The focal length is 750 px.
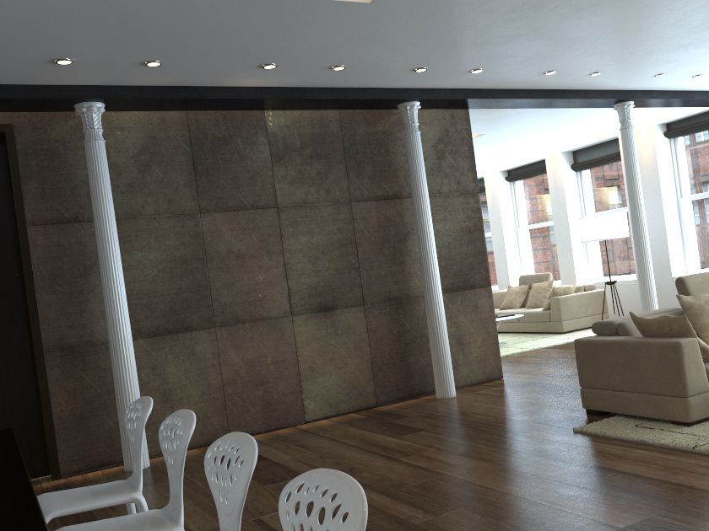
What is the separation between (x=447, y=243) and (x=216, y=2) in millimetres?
3897

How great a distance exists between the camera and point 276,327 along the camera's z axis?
268 inches

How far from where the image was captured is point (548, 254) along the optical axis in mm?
13990

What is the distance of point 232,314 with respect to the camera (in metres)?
6.64

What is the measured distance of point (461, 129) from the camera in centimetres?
789

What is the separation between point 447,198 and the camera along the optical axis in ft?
25.4

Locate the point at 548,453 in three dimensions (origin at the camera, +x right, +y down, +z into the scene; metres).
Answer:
(1.24, 1.20, 4.72)

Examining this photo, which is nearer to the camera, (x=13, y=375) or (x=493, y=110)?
(x=13, y=375)

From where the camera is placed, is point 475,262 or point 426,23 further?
point 475,262

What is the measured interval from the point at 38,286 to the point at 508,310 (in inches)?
329

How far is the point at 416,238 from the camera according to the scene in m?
7.54

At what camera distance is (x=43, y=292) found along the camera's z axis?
598cm

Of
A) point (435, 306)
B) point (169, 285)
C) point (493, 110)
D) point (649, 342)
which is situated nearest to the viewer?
point (649, 342)

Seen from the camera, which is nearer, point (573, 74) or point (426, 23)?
point (426, 23)

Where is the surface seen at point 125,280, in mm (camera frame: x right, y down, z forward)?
(-1890, 123, 6263)

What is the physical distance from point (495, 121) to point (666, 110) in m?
2.61

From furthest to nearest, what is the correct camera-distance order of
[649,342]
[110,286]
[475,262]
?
1. [475,262]
2. [110,286]
3. [649,342]

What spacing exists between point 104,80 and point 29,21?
1.30m

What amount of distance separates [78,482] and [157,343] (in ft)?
4.07

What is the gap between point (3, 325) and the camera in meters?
6.05

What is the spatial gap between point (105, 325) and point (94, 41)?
233 cm

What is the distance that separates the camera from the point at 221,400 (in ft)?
21.5

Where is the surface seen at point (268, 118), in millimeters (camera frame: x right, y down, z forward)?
(-783, -1350, 6928)
